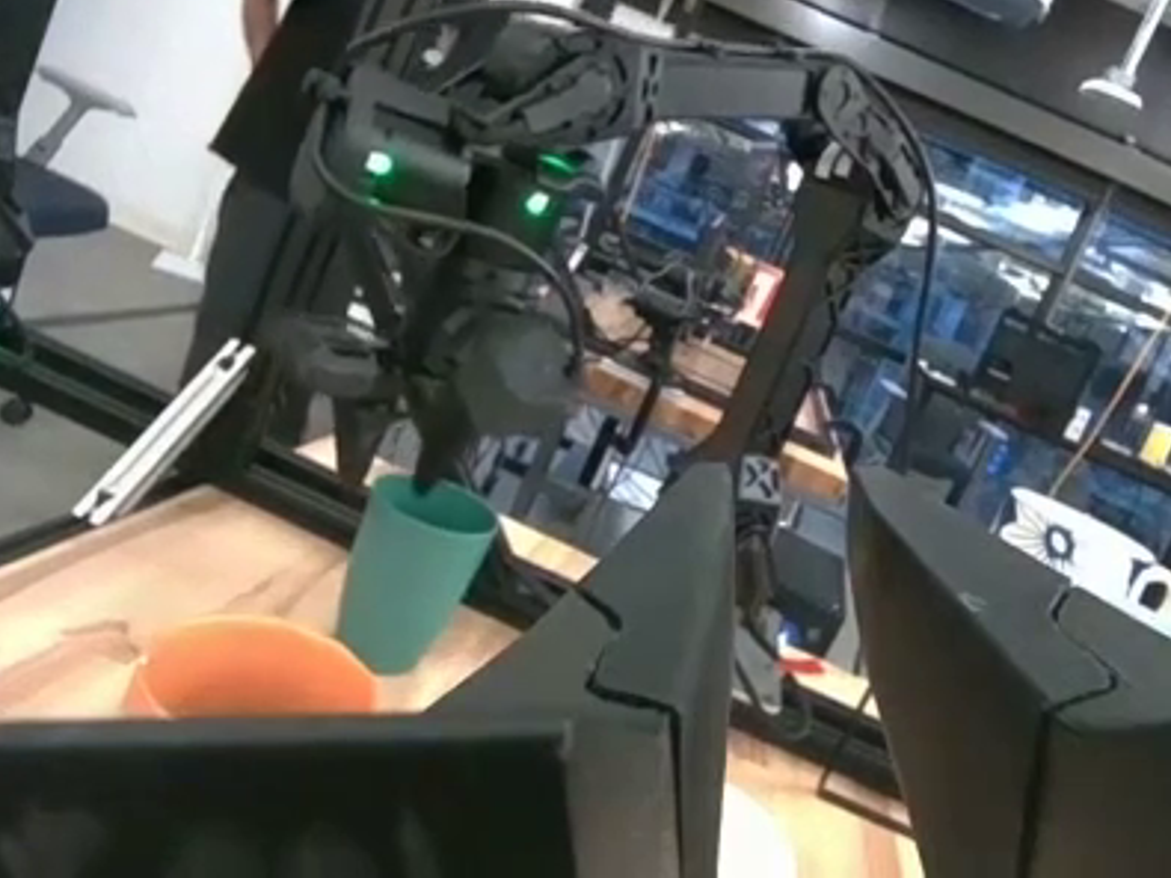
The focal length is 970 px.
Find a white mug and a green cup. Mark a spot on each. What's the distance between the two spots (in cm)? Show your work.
White mug: at (1086, 550), depth ≈ 49.3 cm
Green cup: at (425, 535), depth ≈ 54.1 cm
Difference across the image ≈ 35.4 cm
Depth difference = 54.1 − 49.3 = 4.8 cm
Straight-line distance = √(difference across the image² + depth difference²) = √(35.4² + 4.8²) = 35.7 cm
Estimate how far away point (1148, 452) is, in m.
4.346
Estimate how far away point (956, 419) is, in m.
4.287
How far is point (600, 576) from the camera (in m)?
0.076
